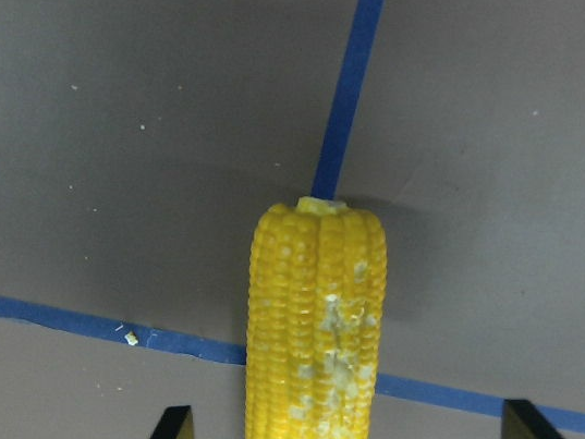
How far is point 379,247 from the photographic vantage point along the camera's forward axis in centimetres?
18.1

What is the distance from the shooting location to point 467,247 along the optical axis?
0.221 meters

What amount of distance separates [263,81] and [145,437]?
0.167 meters

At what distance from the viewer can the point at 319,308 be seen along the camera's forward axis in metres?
0.174

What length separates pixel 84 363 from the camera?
22.4 cm

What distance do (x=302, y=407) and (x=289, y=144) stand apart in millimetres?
104

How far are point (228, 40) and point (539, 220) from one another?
0.153m

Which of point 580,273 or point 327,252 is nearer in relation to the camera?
point 327,252

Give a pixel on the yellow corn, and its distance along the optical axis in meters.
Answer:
[319, 340], 0.175 meters

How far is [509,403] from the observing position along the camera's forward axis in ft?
0.453

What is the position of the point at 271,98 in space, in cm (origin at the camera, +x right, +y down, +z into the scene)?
(-0.8, -4.9, 20.8)

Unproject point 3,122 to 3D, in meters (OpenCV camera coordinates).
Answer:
(-0.116, -0.039, 0.206)

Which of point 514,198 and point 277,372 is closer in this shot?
point 277,372

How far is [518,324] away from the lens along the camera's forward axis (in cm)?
22.7

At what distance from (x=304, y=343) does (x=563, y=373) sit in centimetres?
13.8

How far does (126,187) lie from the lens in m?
0.212

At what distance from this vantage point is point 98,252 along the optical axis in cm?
21.6
